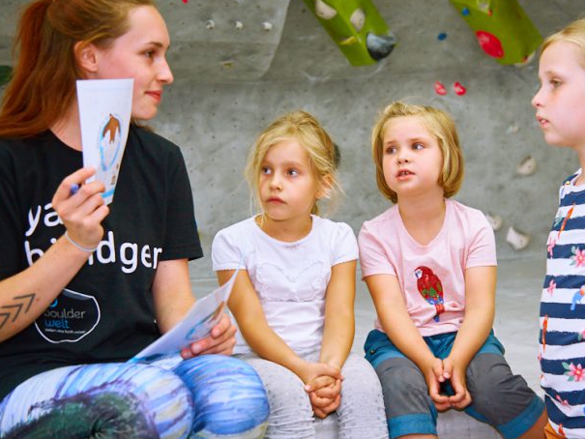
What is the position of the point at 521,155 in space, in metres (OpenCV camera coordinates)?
(1.26, -0.35, 4.73)

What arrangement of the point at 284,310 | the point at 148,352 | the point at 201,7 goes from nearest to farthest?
the point at 148,352 < the point at 284,310 < the point at 201,7

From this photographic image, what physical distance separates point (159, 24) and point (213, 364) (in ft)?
1.92

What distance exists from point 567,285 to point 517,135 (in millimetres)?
3398

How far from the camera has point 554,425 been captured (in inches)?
59.9

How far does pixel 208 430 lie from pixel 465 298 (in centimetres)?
72

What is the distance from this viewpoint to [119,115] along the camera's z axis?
132cm

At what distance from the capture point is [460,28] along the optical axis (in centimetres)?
440

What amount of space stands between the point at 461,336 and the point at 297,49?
8.96 feet

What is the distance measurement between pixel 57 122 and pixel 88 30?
165mm

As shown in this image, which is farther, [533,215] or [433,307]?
[533,215]

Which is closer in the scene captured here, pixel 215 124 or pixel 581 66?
pixel 581 66

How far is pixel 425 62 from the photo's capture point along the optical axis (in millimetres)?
4492

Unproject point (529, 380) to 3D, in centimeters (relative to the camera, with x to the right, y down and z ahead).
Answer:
(55, 37, 199)

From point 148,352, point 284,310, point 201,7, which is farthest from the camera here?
point 201,7

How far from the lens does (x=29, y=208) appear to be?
1444 millimetres

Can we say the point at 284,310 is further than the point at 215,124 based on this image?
No

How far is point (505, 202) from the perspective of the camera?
4733 millimetres

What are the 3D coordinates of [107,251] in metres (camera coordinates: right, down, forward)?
(-0.31, 0.06, 1.49)

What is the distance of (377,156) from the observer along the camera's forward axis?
1951 mm

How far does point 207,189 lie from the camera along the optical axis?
430 centimetres

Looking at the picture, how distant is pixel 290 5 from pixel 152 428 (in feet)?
10.2

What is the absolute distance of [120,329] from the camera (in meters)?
1.49
